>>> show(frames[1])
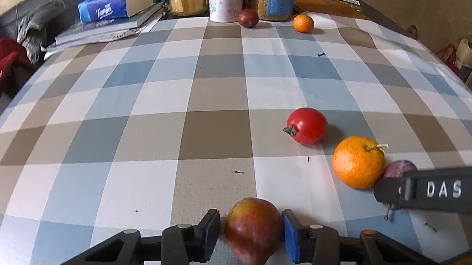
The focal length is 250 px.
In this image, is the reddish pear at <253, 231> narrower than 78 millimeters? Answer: yes
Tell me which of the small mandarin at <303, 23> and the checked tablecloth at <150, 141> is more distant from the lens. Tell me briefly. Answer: The small mandarin sits farther back.
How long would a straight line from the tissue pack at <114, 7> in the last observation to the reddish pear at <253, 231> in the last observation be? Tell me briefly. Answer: Roughly 534 millimeters.
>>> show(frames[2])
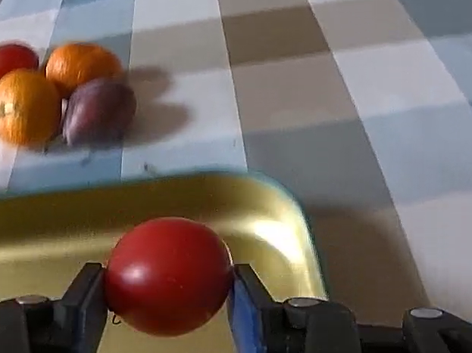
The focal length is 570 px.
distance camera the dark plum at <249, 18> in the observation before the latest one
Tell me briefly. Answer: 380 millimeters from the camera.
